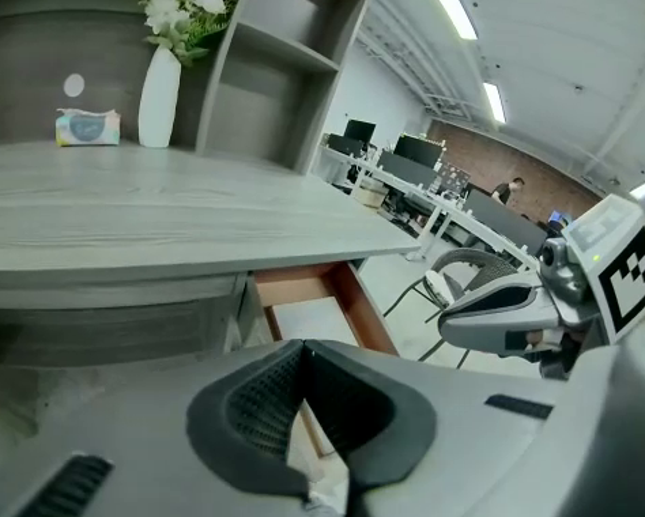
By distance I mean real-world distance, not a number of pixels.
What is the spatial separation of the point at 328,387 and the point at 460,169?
265.8cm

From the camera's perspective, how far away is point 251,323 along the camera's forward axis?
21.5 cm

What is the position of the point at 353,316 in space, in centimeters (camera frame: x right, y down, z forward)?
(5.2, 9.8, 34.3)

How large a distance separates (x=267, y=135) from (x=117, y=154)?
36.3 cm

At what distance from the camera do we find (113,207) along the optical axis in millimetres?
121

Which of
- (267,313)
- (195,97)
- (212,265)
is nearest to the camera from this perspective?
(212,265)

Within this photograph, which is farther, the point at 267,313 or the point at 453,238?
the point at 453,238

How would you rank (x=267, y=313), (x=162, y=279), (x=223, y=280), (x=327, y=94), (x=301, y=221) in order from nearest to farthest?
(x=162, y=279) < (x=223, y=280) < (x=301, y=221) < (x=267, y=313) < (x=327, y=94)

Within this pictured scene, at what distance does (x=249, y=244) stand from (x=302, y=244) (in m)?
0.05

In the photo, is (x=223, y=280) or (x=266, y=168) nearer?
(x=223, y=280)

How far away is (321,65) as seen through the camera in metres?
0.35

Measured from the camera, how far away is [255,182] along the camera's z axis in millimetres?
300

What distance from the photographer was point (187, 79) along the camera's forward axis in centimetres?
28.3

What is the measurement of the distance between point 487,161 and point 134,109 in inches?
225.14

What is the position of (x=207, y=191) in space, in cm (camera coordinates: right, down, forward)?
(-13.6, -7.9, 21.3)

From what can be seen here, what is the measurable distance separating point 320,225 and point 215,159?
273mm

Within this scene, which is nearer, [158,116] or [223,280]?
[223,280]

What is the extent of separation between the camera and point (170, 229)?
0.13 m

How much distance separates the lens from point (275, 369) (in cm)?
7.7

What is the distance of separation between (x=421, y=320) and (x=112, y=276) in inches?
68.98

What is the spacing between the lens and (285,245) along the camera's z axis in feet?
0.59

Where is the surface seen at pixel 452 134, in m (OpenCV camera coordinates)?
(3.229, -2.943, 4.098)

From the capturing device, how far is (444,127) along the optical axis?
418.3 cm
